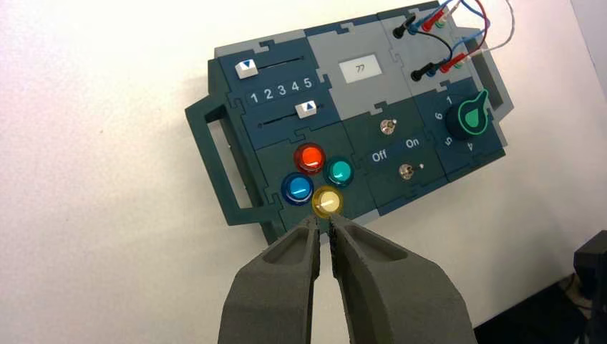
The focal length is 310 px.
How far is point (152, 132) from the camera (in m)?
0.351
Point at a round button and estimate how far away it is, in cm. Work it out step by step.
Location: (311, 158)
Edge pixels: (294, 159), (325, 159)
Apparent size = 325 - 294 = 31 px
Actual size ~ 3.1 cm
Distance from the camera = focal length * actual size / apparent size = 310 * 3.1 / 31 = 31.0 cm
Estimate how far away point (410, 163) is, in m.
0.351
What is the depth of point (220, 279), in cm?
35.1
